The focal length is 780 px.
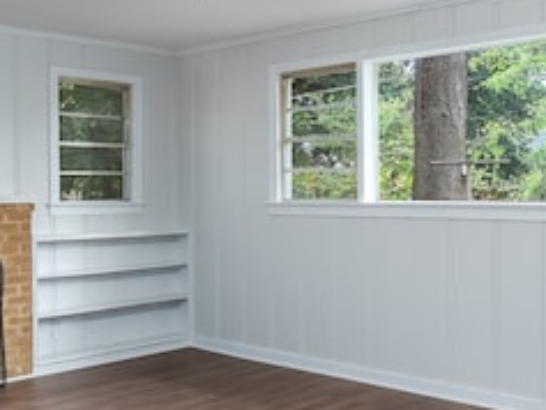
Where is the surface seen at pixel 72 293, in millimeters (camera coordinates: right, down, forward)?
(-1582, 696, 6023)

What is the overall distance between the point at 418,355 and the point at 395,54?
2.03 metres

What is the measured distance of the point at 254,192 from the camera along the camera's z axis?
627cm

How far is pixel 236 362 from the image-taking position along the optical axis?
20.0ft

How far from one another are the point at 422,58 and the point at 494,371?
2090mm

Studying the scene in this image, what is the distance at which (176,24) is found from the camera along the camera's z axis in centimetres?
563

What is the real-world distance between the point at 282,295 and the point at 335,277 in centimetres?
54

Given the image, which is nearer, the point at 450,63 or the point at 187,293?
the point at 450,63

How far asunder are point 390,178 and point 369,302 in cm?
89

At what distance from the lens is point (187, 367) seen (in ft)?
19.4

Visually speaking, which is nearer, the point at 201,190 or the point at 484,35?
the point at 484,35

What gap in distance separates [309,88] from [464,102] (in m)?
1.22

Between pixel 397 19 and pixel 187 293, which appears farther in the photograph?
pixel 187 293

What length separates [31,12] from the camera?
5.16m

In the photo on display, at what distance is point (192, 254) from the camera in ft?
22.2

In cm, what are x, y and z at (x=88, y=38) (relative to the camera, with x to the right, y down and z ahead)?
(-146, -131, 603)

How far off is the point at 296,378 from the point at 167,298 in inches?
58.3

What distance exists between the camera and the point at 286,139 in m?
6.15

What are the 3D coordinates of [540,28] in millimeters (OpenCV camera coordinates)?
(1542, -1027, 4693)

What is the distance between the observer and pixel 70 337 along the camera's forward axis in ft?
19.7

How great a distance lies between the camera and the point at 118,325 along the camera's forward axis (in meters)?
6.36
